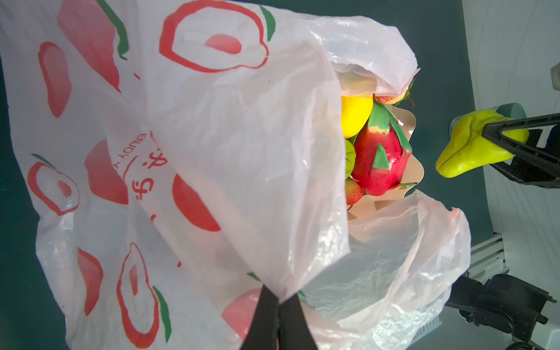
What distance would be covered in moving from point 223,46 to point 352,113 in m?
0.221

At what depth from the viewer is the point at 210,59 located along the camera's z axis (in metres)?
0.098

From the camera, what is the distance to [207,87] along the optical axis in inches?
3.63

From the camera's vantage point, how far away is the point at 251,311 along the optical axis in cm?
9.5

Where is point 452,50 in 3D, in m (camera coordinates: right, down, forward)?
(0.491, -0.319, 0.539)

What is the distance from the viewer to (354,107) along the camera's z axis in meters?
0.273

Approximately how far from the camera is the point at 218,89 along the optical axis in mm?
91

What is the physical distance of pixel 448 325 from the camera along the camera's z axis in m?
0.473

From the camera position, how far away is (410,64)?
0.188 metres

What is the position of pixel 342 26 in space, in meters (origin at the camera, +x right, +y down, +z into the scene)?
(0.046, -0.094, 0.134)

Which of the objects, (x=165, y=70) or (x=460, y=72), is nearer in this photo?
(x=165, y=70)

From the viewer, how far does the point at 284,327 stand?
67 millimetres

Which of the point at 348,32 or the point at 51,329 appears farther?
the point at 51,329

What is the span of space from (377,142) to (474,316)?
15.36 inches

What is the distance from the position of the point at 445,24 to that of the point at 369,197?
55.9cm

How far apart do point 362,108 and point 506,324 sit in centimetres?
43.0

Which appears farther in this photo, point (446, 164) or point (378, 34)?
point (446, 164)
